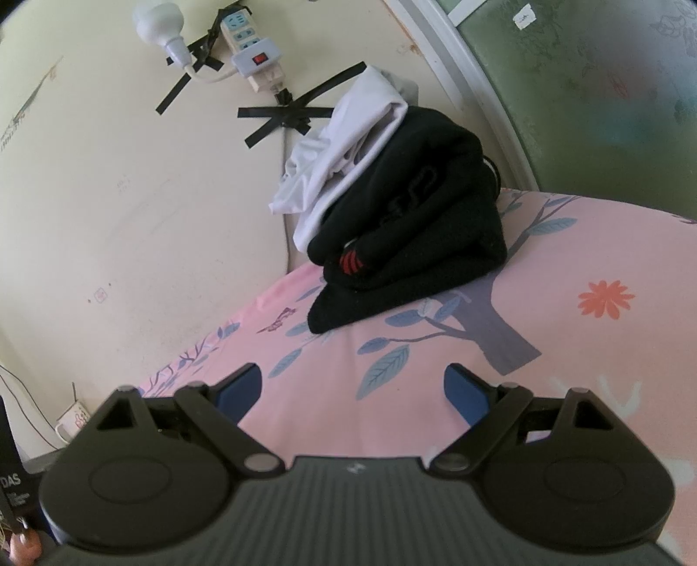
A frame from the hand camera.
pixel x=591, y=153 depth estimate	29 centimeters.
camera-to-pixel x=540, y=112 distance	33 centimeters.
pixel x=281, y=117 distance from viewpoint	40 centimeters.
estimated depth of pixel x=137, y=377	52 centimeters.
